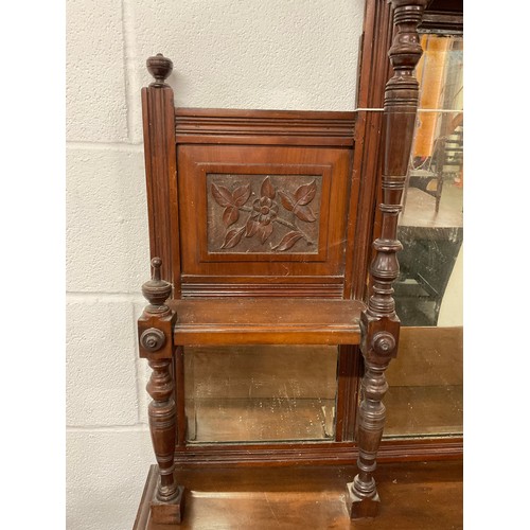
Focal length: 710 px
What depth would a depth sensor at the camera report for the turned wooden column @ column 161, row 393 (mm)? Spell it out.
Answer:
Nine hundred thirty-three millimetres.
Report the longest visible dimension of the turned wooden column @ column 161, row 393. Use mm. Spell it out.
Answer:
Three hundred forty-eight millimetres.
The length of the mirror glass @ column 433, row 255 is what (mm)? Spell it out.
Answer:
Five hundred eighty-five millimetres.
